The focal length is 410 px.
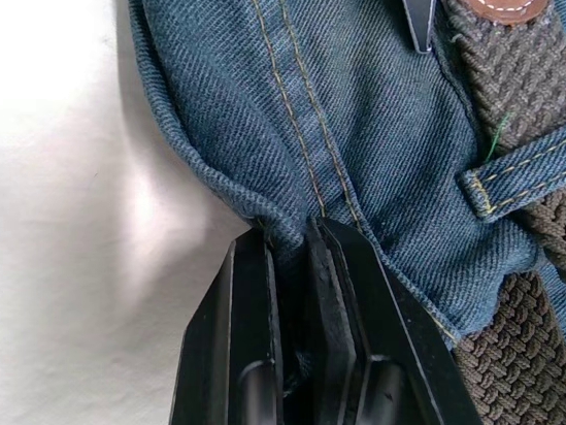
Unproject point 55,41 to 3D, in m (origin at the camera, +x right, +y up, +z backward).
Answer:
(-0.054, 0.040, -0.092)

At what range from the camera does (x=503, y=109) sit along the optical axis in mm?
106

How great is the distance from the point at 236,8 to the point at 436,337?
0.08m

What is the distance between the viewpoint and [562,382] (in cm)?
10.3

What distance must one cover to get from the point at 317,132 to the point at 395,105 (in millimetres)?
23

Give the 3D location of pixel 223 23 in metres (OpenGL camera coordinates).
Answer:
(-0.014, 0.043, -0.091)

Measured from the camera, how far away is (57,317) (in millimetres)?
93

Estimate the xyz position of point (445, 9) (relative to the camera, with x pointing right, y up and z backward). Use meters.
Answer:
(0.043, 0.054, -0.108)

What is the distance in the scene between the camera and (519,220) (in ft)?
0.34

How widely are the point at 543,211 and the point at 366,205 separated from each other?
1.72 inches

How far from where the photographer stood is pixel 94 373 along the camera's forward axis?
0.10 meters

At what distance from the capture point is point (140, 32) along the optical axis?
0.09 meters

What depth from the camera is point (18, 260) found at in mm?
91

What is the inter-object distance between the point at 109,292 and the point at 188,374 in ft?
0.15

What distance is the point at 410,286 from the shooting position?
85 millimetres

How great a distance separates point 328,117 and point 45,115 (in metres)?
0.07

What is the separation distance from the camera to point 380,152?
103 mm

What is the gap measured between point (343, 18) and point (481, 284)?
0.07m
